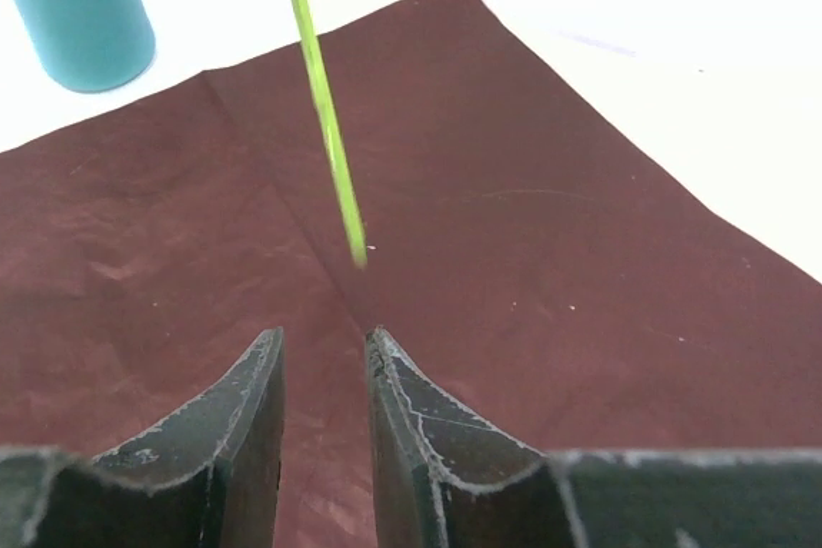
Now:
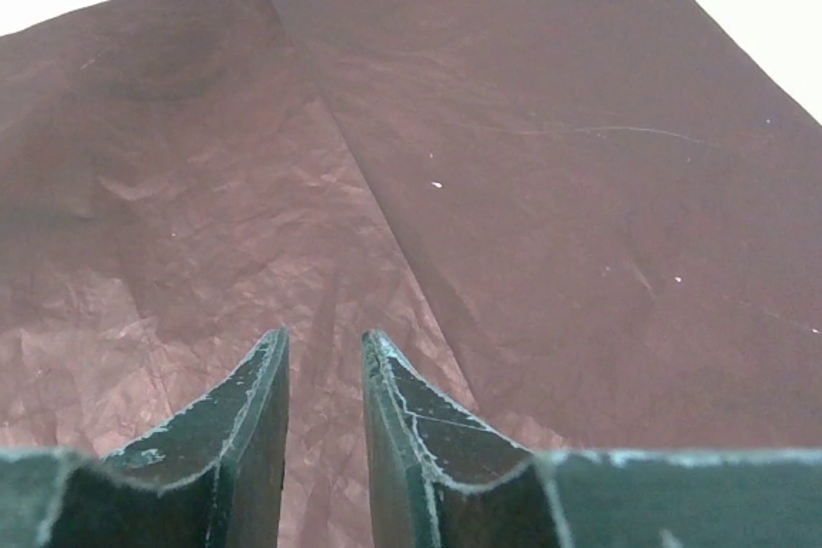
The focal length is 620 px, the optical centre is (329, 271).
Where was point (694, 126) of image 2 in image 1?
[575, 185]
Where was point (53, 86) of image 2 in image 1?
[47, 190]
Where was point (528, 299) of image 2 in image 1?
[451, 334]
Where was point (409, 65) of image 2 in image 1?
[343, 153]
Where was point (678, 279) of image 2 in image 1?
[572, 308]
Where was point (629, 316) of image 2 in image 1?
[534, 341]
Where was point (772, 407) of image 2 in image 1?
[653, 403]
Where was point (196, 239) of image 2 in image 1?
[174, 307]
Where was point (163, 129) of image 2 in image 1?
[142, 219]
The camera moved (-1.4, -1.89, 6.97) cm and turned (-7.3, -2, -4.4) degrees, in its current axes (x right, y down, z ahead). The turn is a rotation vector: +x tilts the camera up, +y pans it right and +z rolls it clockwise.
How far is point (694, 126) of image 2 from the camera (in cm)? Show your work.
Same point in image 1: (575, 185)
Lens distortion: small
With the camera's turn undone = (575, 185) rotated by (7.3, 2, 4.4) degrees = (616, 122)
Parallax in x = 616 - 694 = -78 px
Pixels from centre = 616 - 329 = 287 px
Depth = (focal length × move right - pixels from centre × move ahead) / parallax = (620 × (-1.4) - 287 × 6.97) / (-78) = (-868 - 2000.39) / (-78) = -2868.39 / (-78) = 36.8 cm
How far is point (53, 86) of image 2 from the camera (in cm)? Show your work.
Same point in image 1: (47, 190)
Lens distortion: small
With the camera's turn undone = (47, 190) rotated by (7.3, 2, 4.4) degrees = (76, 89)
Parallax in x = 76 - 53 = 23 px
Pixels from centre = 76 - 329 = -253 px
Depth = (focal length × move right - pixels from centre × move ahead) / parallax = (620 × (-1.4) - (-253) × 6.97) / 23 = (-868 - (-1763.41)) / 23 = 895.41 / 23 = 38.9 cm
